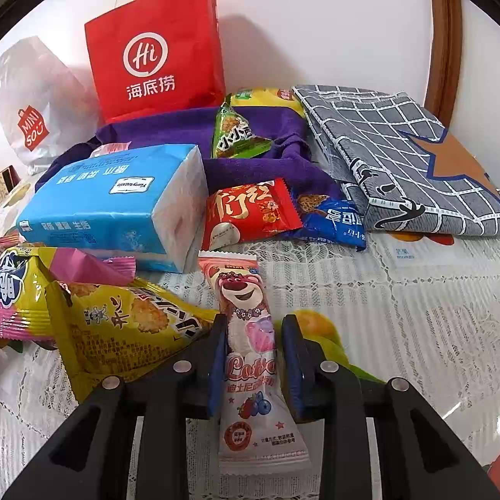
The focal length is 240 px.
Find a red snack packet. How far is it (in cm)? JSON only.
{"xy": [247, 212], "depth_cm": 15.2}
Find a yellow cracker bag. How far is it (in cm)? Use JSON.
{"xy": [108, 330], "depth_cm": 7.5}
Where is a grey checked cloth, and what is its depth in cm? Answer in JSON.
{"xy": [364, 130], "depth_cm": 26.1}
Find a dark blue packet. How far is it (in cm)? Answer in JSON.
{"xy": [328, 219], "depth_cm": 15.8}
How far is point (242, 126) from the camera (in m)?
0.22
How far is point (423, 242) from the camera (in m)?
0.17
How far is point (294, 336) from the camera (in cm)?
9.8
